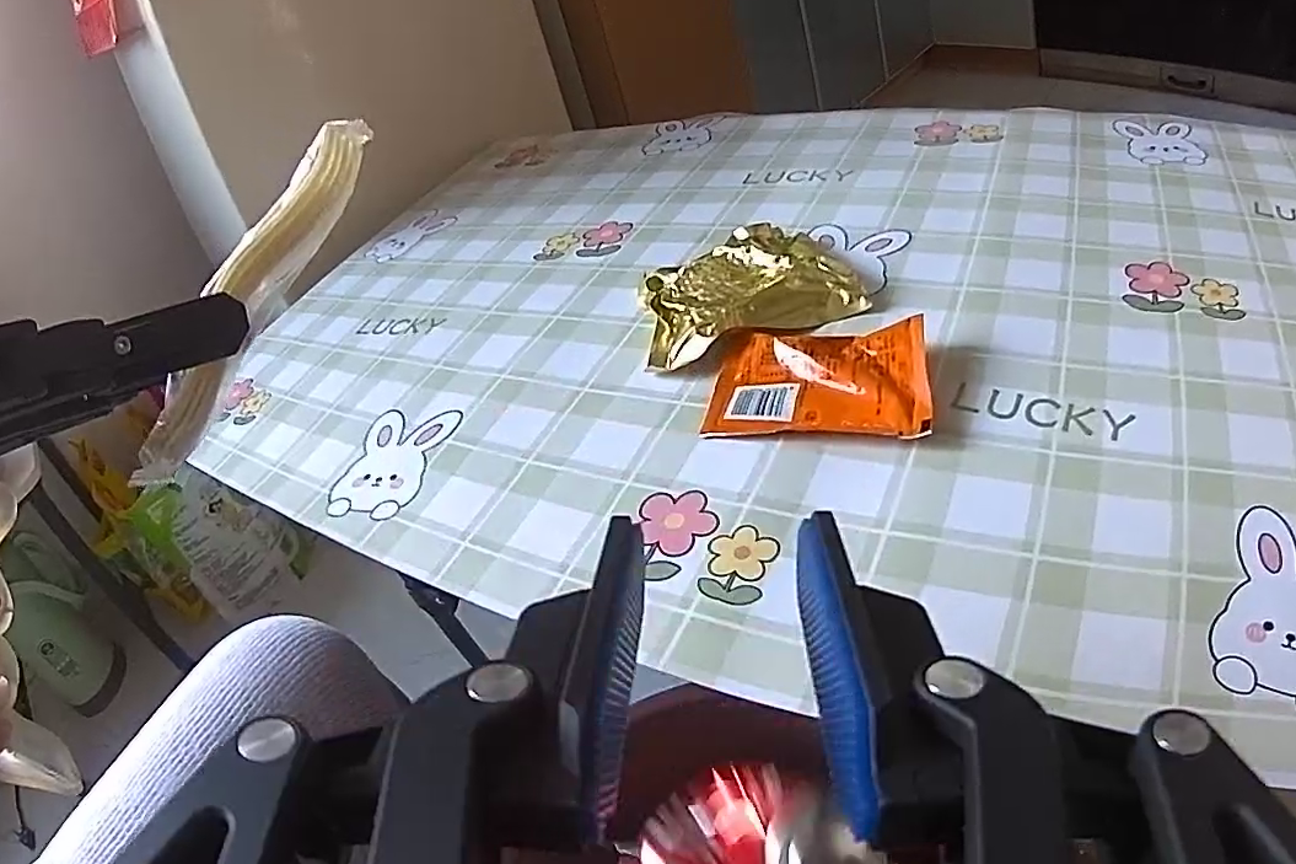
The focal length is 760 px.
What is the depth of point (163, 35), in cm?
56.3
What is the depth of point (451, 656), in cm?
91.6
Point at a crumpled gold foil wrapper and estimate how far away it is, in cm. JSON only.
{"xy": [753, 299], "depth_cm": 44.4}
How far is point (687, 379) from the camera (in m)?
0.44
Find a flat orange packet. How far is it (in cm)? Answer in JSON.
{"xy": [821, 385], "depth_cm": 39.1}
